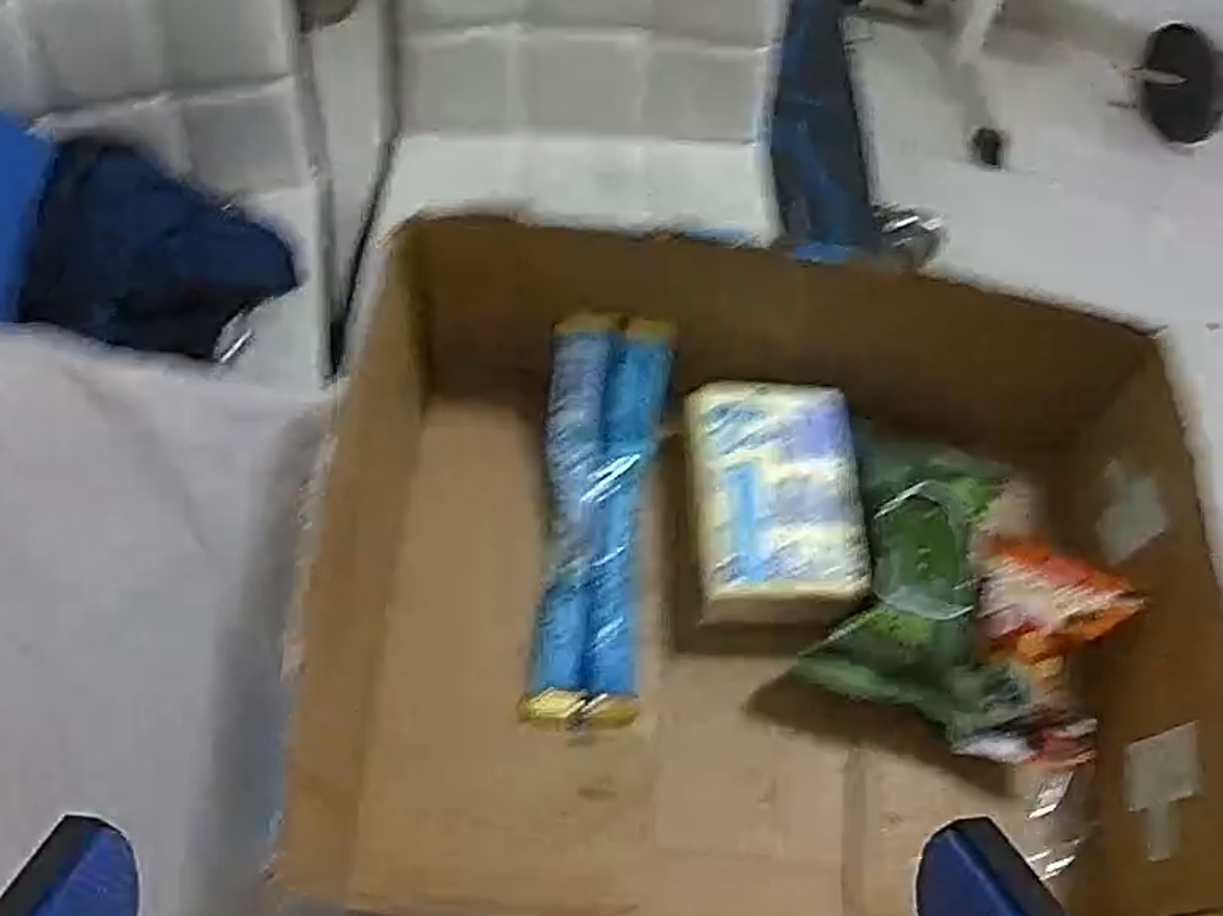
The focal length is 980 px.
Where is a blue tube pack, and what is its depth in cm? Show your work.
Pixel: (614, 527)
Endpoints: (575, 723), (616, 319)
Size in pixels = sqrt((616 - 575)^2 + (723 - 319)^2) = 406 px
True size: about 16.8 cm
Depth = focal length * true size / size in pixels = 980 * 16.8 / 406 = 40.6 cm
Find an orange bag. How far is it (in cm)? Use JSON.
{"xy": [1050, 614], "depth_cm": 35.5}
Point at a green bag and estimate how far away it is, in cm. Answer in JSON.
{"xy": [915, 606], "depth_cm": 36.5}
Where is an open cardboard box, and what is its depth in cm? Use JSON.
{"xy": [358, 638], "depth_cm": 36.2}
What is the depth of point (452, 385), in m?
0.45
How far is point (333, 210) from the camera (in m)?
0.97
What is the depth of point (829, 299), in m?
0.38
